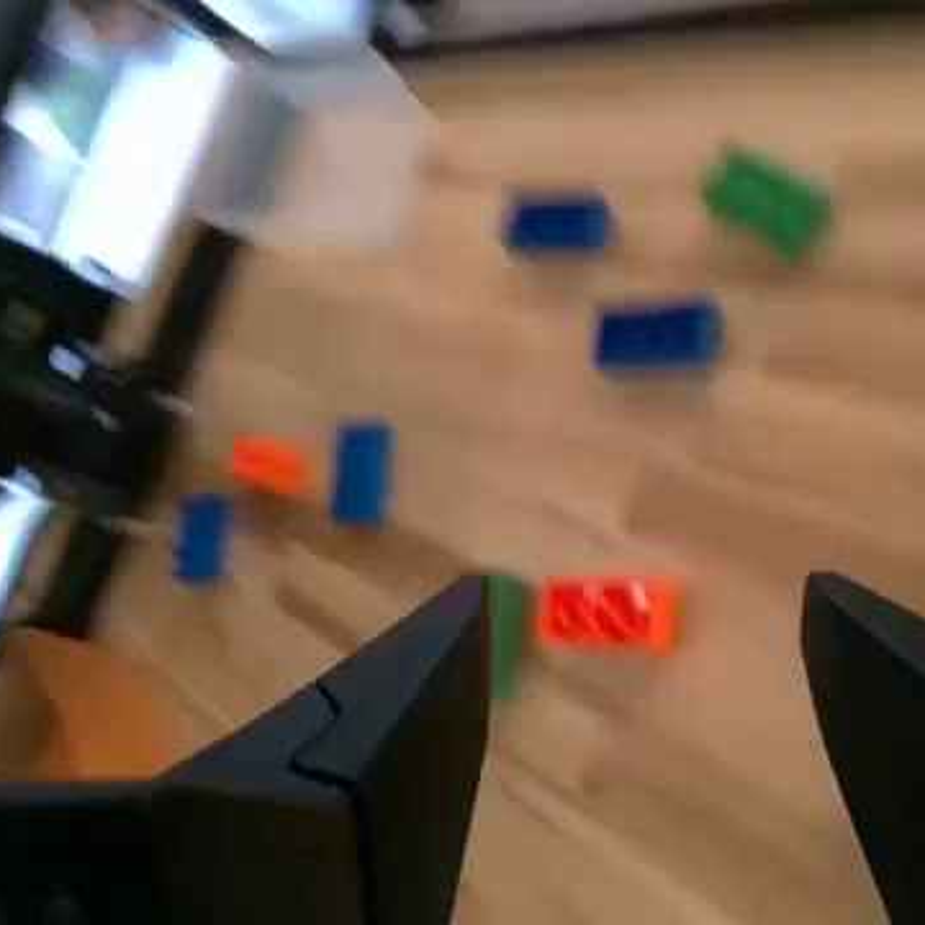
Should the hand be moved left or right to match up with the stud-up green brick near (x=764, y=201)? Right
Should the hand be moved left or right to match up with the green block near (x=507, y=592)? Left
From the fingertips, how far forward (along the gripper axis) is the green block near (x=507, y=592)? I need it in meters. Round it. Approximately 0.30 m
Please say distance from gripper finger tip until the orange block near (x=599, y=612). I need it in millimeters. Approximately 292 mm
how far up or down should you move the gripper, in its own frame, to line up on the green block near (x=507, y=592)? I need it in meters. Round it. 0.16 m down
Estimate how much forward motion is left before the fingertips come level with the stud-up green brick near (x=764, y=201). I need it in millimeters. Approximately 329 mm
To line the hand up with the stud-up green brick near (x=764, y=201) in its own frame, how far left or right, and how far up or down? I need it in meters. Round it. 0.08 m to the right and 0.03 m up
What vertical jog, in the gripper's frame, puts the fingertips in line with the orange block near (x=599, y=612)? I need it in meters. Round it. 0.15 m down
